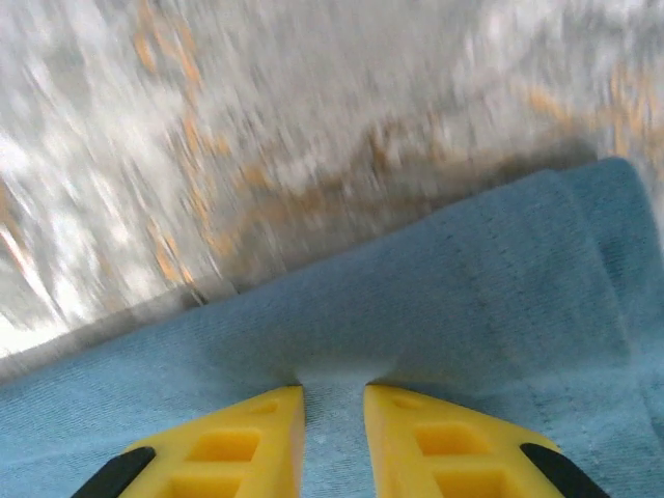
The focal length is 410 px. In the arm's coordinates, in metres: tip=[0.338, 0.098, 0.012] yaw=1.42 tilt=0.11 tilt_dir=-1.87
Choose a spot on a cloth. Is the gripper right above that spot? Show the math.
Cloth: at (510, 306)
Where the gripper would land: (337, 402)
Gap right in the image ≈ 0.033 m
Gap up in the image ≈ 0.031 m
Image right, in the arm's axes = (cos(yaw), sin(yaw)) = (cos(1.42), sin(1.42)) = (0.150, 0.989)
Image up, in the arm's axes = (-sin(yaw), cos(yaw)) = (-0.989, 0.150)
Move = gap right × image right + gap up × image up = 0.033 × (0.150, 0.989) + 0.031 × (-0.989, 0.150) = (-0.026, 0.037) m
New position = tip + move = (0.338, 0.098) + (-0.026, 0.037) = (0.312, 0.135) m
Distance to move = √((-0.026)² + 0.037²) = 0.045 m
Lined up (within 0.02 m)? 0.045 ≥ 0.02, so no
